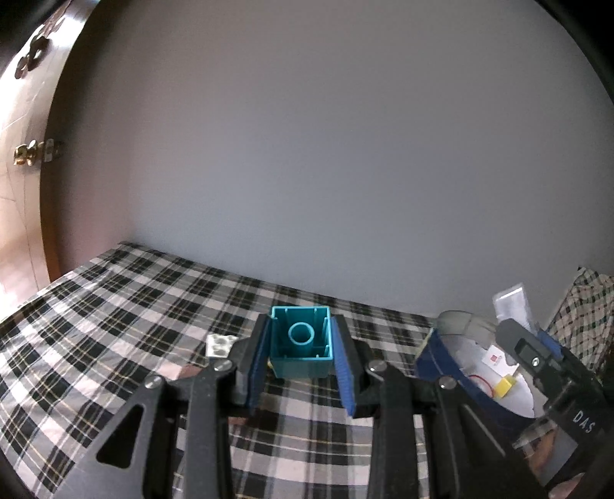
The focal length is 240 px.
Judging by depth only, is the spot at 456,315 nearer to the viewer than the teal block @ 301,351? No
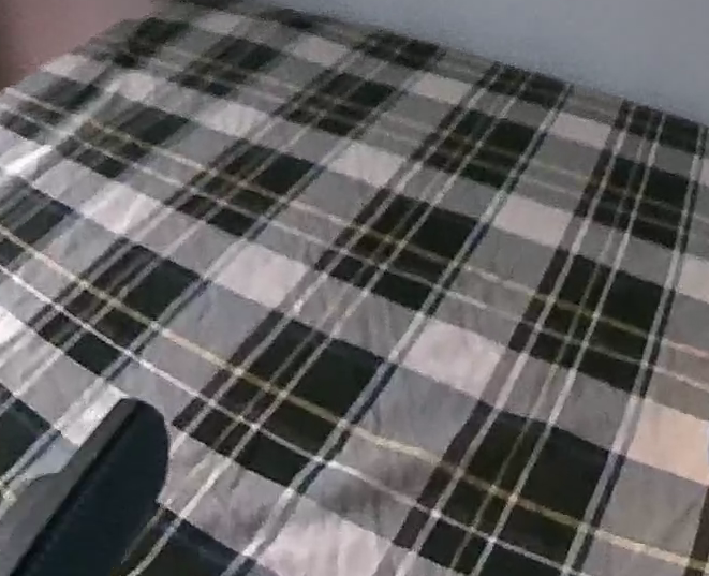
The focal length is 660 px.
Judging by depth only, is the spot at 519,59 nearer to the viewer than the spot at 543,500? No
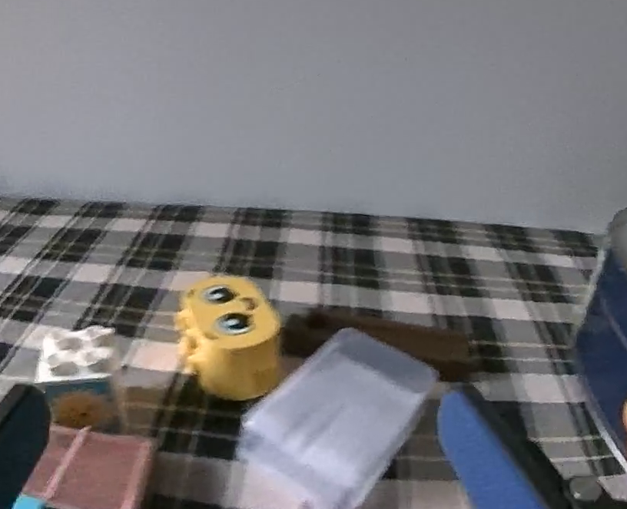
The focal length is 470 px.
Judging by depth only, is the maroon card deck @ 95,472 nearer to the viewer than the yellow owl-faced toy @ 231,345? Yes
